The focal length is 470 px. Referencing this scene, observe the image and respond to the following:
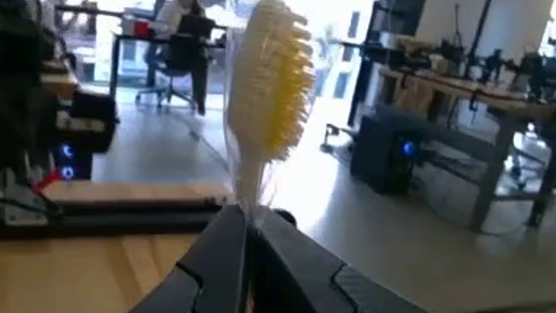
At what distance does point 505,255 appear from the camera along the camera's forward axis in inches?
112.67

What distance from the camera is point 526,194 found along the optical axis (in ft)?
10.910

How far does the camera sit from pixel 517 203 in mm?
3542

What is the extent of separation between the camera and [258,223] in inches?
3.73

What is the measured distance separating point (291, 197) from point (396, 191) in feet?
2.915

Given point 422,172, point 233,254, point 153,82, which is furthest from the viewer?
point 153,82

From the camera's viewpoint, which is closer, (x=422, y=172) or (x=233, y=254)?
(x=233, y=254)

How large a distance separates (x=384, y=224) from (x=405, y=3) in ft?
7.042

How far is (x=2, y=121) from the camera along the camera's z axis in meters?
0.346

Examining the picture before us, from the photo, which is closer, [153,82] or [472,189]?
[472,189]

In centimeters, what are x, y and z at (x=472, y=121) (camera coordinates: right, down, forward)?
(131.2, -24.2, 345.7)

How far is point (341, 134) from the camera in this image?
14.095ft

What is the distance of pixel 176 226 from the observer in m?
0.642

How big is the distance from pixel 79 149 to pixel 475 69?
3.883 m

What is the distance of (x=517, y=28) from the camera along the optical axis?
3.928 m

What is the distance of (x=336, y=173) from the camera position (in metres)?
3.659

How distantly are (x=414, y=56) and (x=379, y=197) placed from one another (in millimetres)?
1319

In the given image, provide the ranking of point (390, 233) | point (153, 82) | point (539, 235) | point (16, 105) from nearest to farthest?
point (16, 105) → point (390, 233) → point (539, 235) → point (153, 82)

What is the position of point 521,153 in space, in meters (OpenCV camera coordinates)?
(1.682, -0.022, 3.573)

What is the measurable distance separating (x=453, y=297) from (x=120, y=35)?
10.688ft

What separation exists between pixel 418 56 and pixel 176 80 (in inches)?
82.62

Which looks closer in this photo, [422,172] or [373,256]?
[373,256]

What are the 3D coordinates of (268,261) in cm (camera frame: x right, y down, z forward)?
(-0.2, 1.9, 8.6)
